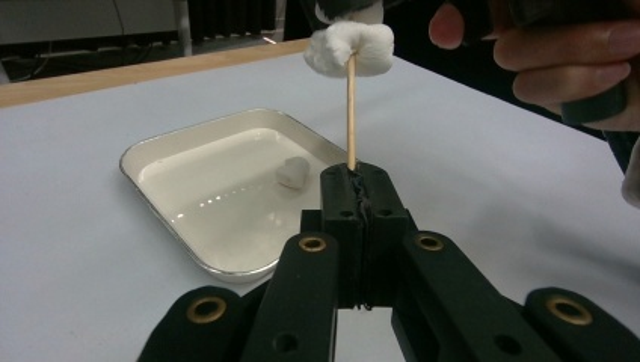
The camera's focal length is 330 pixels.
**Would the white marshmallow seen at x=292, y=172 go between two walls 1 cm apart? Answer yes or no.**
No

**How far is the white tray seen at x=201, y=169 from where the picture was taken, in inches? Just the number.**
10.2

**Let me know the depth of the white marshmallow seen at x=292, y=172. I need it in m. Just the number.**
0.270

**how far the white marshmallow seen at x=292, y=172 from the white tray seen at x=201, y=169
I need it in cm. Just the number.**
7.2

